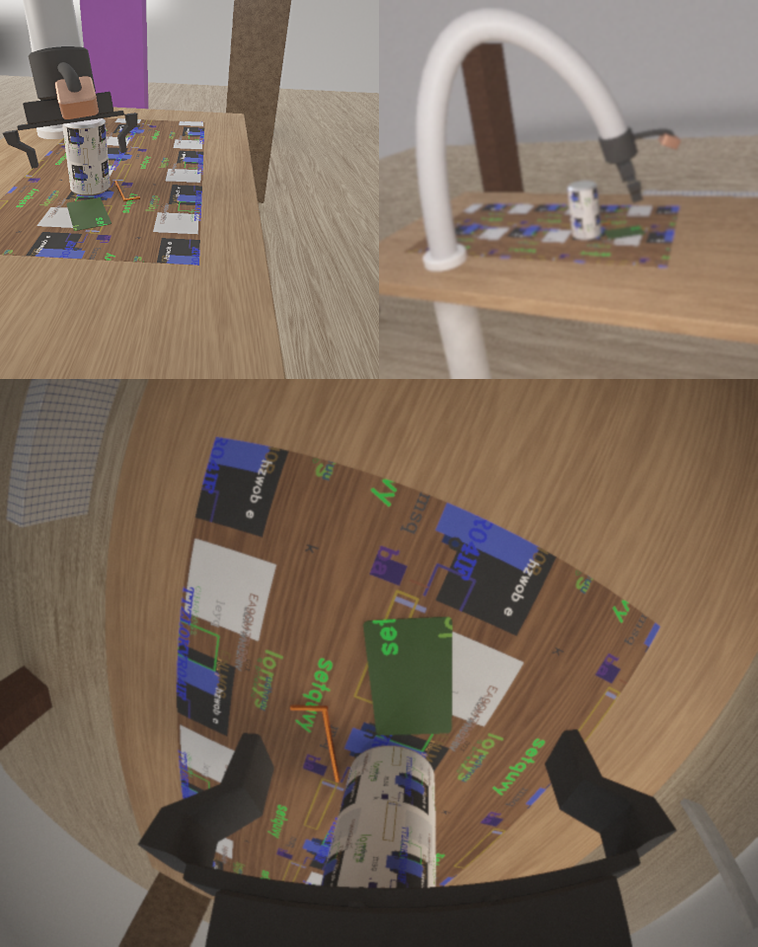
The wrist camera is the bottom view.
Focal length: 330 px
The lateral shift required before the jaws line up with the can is 9 mm to the left.
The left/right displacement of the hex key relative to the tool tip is 52 mm to the left.
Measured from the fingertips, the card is 101 mm away.
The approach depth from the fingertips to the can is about 8 mm.
